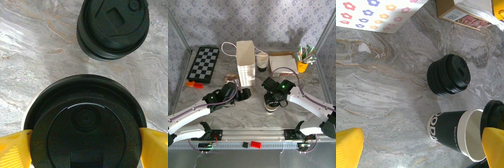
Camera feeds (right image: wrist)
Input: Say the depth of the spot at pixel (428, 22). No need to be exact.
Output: 347 millimetres
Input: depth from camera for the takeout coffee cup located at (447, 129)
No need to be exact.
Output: 248 millimetres
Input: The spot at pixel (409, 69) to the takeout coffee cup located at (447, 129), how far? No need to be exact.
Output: 144 millimetres
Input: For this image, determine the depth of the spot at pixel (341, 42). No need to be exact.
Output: 223 millimetres
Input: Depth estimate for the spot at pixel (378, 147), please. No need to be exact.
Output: 240 millimetres
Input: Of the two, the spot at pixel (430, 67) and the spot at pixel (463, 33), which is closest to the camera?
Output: The spot at pixel (430, 67)
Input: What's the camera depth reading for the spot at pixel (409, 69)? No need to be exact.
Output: 298 millimetres
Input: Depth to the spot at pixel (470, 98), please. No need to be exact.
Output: 416 millimetres
